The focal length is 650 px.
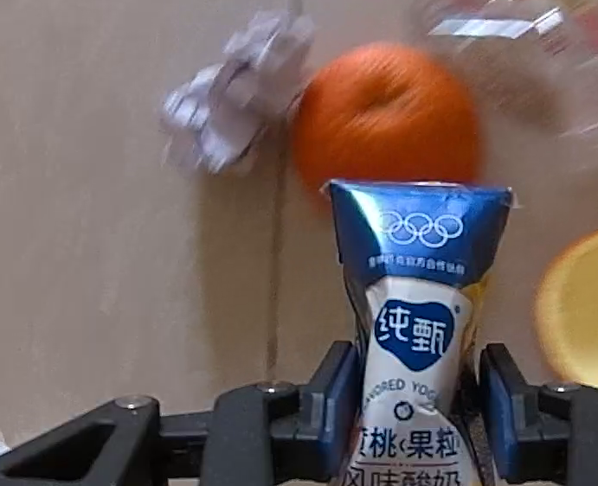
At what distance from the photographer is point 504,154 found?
24.6 cm

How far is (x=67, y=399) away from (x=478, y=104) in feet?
0.715

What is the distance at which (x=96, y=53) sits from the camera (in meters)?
0.297

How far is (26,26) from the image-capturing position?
1.008 ft

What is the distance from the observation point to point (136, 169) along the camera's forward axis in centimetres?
28.4

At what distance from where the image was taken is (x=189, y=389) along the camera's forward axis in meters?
0.267

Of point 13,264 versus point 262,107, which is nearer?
point 262,107

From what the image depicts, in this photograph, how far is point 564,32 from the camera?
0.206 m

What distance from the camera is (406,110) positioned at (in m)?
0.220

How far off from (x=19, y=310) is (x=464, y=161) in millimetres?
213

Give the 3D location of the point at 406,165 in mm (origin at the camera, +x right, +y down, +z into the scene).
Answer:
(36, -26, 218)

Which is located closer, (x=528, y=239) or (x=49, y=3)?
(x=528, y=239)

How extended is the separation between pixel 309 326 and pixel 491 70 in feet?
0.398

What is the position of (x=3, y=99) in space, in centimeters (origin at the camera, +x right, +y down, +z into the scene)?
(-15.5, -7.0, 30.4)

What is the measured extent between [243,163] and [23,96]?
12.6 cm

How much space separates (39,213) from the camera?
292mm

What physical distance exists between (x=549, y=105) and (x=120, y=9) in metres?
0.207

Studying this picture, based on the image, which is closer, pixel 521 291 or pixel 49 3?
pixel 521 291

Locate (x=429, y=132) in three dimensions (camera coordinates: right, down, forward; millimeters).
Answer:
(44, -38, 218)

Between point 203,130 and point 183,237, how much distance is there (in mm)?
59

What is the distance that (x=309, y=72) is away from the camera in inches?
10.82
